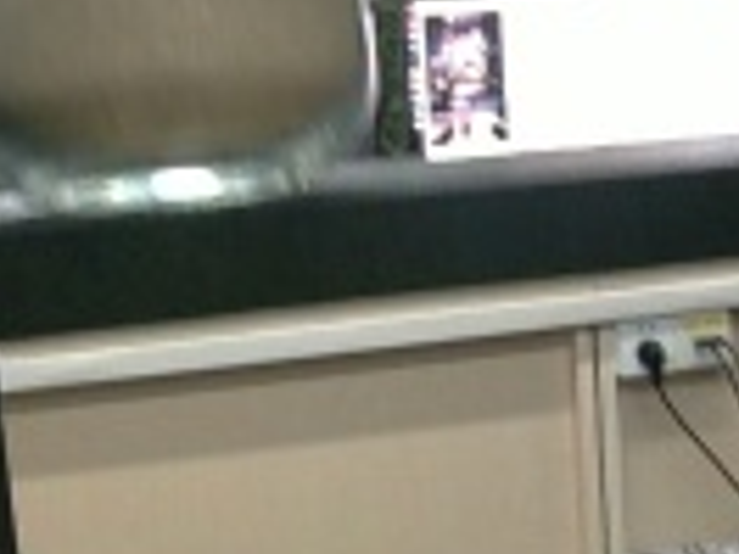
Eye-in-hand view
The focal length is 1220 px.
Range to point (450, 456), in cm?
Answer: 156.6 centimeters
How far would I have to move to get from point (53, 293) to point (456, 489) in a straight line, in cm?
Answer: 146.4 centimeters
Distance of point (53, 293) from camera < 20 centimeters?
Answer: Yep
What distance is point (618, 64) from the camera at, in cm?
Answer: 197.9 centimeters
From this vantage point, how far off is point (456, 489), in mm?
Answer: 1573 millimeters
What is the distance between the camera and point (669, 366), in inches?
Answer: 65.6 inches
